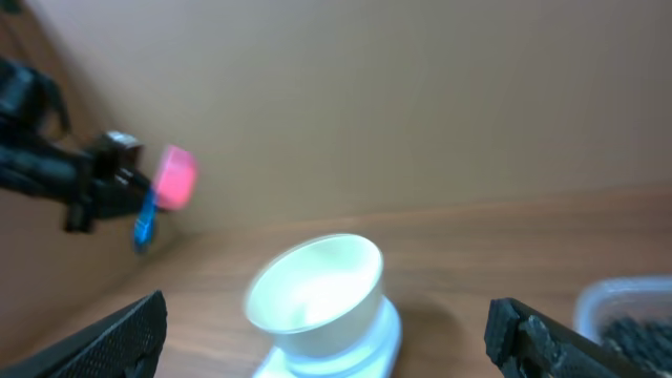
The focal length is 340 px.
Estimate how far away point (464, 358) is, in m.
0.35
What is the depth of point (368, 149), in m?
0.66
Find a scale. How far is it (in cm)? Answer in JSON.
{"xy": [364, 360], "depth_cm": 35.4}
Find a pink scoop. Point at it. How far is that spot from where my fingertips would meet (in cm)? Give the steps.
Where the fingertips would meet: pixel (331, 313), depth ~ 9.5 cm
Pink scoop: pixel (179, 169), depth ~ 39.8 cm
Ahead = object depth - fingertip depth = 39.8 - 9.5 = 30.3 cm
Right of the fingertips ~ -18.0 cm
Down from the fingertips ~ -5.7 cm
Total distance = sqrt(ahead**2 + right**2 + down**2) = sqrt(30.3**2 + (-18.0)**2 + (-5.7)**2) = 35.7 cm
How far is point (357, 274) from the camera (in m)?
0.45
